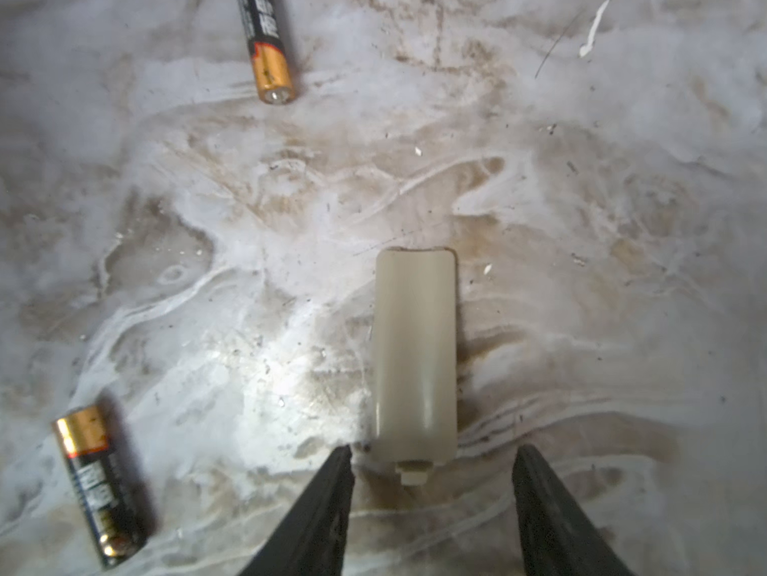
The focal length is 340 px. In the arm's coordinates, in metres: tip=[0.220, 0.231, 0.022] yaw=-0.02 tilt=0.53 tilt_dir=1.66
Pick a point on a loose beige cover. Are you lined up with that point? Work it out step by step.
Loose beige cover: pixel (412, 348)
Going straight down, the gripper lands at: (431, 456)
Offset right in the image ≈ -0.006 m
Offset up in the image ≈ 0.028 m
Image right, in the arm's axes = (cos(yaw), sin(yaw)) = (cos(-0.02), sin(-0.02)) = (1.000, -0.020)
Image up, in the arm's axes = (-sin(yaw), cos(yaw)) = (0.020, 1.000)
Move = offset right × image right + offset up × image up = -0.006 × (1.000, -0.020) + 0.028 × (0.020, 1.000) = (-0.005, 0.028) m
Target = tip + move = (0.220, 0.231) + (-0.005, 0.028) = (0.215, 0.259) m
Length of the move = √((-0.005)² + 0.028²) = 0.028 m
Lined up (within 0.02 m)? 0.028 ≥ 0.02, so no
